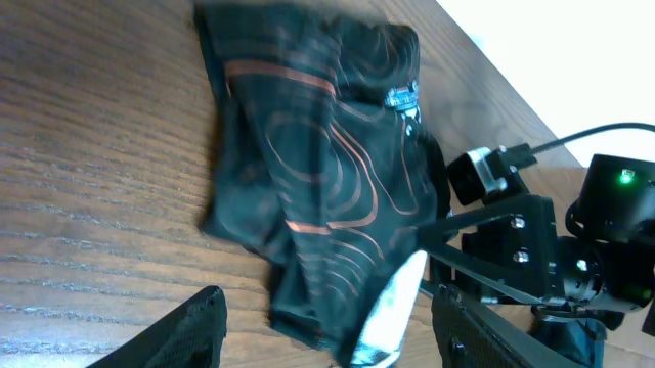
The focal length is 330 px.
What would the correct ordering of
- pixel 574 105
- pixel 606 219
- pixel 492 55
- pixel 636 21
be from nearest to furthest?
pixel 606 219 → pixel 636 21 → pixel 492 55 → pixel 574 105

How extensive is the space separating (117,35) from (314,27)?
0.124 m

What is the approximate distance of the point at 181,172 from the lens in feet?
0.614

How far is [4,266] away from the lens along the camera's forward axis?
14.0cm

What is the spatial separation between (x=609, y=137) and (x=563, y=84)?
272 mm

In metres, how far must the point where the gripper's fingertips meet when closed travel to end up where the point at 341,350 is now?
0.188

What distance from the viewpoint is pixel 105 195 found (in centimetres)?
16.3

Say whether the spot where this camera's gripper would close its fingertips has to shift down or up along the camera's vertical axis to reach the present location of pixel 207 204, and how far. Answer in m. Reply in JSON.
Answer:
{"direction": "up", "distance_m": 0.022}

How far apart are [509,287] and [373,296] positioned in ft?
0.311

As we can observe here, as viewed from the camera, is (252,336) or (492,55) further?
(492,55)

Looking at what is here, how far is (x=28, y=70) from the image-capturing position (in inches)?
5.61

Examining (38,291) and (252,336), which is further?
(252,336)

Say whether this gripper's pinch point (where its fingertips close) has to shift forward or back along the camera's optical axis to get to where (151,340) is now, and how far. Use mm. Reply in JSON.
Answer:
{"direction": "back", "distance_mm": 33}

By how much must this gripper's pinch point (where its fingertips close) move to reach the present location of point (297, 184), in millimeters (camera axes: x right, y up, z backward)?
(-20, 34, -114)

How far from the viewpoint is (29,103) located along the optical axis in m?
0.143

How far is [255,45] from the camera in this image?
201 millimetres

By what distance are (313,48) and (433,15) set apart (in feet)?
0.651

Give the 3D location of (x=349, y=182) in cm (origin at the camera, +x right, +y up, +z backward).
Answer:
(1.4, 0.2, -24.5)

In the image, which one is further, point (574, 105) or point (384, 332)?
point (574, 105)

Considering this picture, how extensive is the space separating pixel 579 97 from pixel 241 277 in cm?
55.9

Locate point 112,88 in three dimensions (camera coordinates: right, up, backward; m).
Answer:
(-0.108, 0.048, -0.163)

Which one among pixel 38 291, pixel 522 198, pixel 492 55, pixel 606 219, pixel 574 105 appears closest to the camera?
pixel 38 291

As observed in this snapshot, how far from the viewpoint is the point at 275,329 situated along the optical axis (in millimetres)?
234

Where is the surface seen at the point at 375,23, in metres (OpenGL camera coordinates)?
(0.040, 0.142, -0.291)

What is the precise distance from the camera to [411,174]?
29.1 centimetres

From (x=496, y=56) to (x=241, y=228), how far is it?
413mm

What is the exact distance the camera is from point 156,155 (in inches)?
7.00
